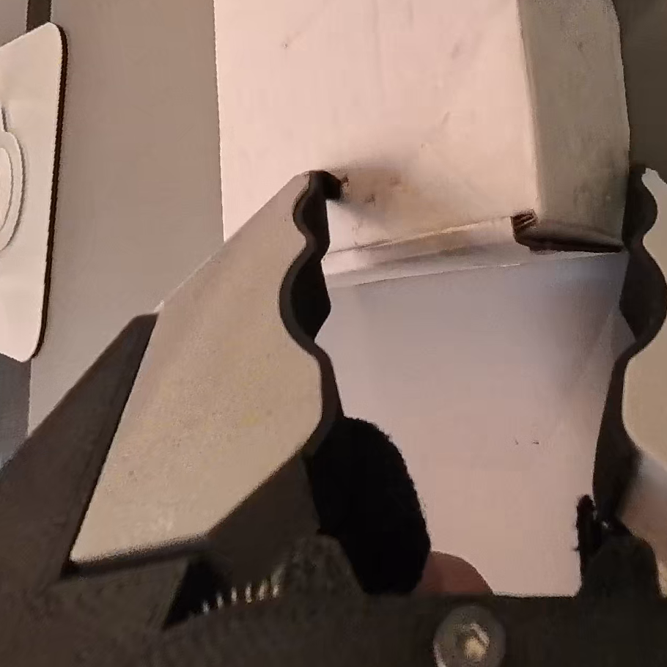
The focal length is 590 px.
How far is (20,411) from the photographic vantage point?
475mm

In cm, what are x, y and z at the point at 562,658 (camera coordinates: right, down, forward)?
(2.0, 2.6, 5.0)

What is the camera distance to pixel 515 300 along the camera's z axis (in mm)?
165

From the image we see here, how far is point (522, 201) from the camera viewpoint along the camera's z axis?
0.345 ft

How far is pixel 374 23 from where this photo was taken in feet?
0.43

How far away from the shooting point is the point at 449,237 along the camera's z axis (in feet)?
0.39

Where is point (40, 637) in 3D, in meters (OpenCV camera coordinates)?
(-0.024, 0.026, 0.067)

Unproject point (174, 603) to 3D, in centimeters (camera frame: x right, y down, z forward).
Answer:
(-1.3, 2.4, 6.6)

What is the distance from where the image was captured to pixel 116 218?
1.182ft

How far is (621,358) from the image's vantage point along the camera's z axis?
7.8 cm

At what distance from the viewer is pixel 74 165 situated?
15.92 inches

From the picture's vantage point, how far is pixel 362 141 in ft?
0.45
